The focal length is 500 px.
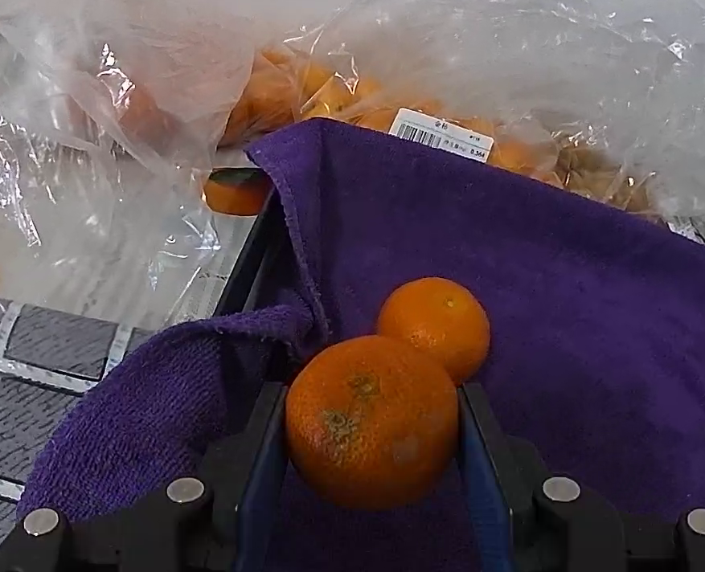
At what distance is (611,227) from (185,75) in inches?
9.23

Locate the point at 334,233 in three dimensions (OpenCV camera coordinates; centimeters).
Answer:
(-0.8, -2.3, 21.4)

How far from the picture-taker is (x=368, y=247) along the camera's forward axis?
219 millimetres

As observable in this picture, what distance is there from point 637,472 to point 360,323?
0.125m

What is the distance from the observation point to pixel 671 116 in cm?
29.3

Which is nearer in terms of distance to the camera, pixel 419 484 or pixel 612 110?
pixel 419 484

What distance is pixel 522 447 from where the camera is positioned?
8.8 centimetres

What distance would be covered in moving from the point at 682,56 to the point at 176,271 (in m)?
0.380

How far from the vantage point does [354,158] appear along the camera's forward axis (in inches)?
9.03

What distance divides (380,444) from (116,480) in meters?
0.056

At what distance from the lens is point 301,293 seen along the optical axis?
16.9 cm

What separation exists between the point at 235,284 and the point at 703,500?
0.202 m

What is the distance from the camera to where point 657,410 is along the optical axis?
0.186m

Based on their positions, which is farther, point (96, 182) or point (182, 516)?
point (96, 182)

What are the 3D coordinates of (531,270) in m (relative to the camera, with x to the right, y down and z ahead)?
(0.090, -0.007, 0.238)

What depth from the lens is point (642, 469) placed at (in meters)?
0.162

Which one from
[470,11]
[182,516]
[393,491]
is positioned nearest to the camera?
[182,516]

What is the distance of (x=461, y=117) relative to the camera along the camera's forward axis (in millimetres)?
276

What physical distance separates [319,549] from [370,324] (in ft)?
0.290

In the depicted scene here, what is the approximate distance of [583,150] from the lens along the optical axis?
297 millimetres

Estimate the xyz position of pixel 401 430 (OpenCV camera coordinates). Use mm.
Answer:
(10, 29, 97)

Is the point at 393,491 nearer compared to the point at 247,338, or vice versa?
the point at 393,491

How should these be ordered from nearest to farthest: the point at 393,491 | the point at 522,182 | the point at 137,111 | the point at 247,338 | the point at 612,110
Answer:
the point at 393,491 → the point at 247,338 → the point at 137,111 → the point at 522,182 → the point at 612,110
